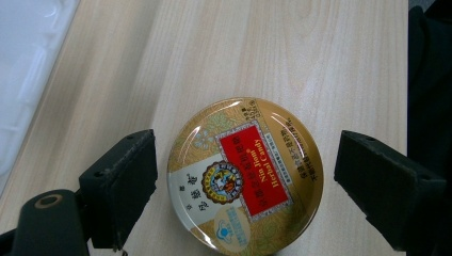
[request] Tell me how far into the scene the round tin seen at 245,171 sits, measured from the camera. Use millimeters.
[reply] approximately 102 millimeters
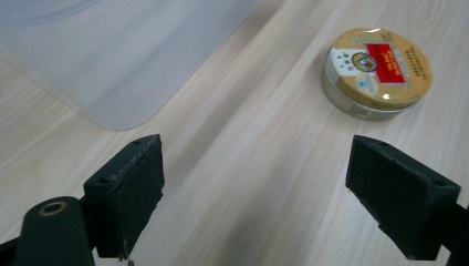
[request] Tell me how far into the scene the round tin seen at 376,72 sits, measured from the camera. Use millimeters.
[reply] approximately 162 millimeters
